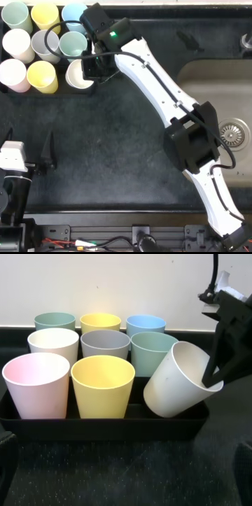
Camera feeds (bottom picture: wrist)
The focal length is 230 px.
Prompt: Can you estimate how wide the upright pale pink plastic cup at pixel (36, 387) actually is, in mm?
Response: about 66 millimetres

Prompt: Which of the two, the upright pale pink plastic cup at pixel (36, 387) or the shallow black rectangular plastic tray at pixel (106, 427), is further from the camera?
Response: the shallow black rectangular plastic tray

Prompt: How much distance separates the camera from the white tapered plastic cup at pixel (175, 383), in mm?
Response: about 246 millimetres

